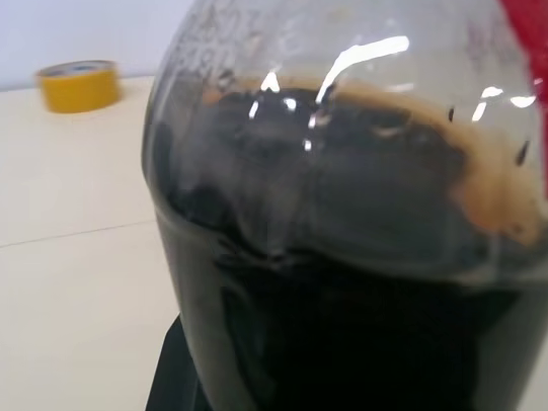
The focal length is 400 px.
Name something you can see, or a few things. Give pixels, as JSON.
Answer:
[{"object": "drink", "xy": [369, 298]}]

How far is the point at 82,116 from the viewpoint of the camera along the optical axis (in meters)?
0.44

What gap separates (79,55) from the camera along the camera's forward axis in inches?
21.90

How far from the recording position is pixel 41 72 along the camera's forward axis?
47.3cm

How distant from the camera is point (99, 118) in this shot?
0.42m

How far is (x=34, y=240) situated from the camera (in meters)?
0.23

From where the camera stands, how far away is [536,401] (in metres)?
0.15

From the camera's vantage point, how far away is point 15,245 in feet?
0.75

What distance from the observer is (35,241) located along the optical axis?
0.757 feet
